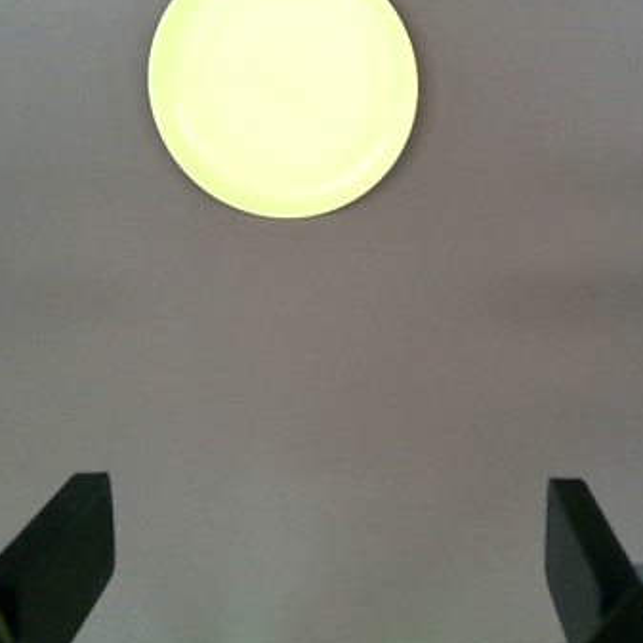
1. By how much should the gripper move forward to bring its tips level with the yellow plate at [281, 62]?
Around 14.5 inches.
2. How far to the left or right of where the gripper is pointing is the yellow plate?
Left by 2.3 inches.
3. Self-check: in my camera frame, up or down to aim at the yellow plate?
Up.
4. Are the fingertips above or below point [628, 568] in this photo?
Above.
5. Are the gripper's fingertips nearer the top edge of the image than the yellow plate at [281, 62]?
No.
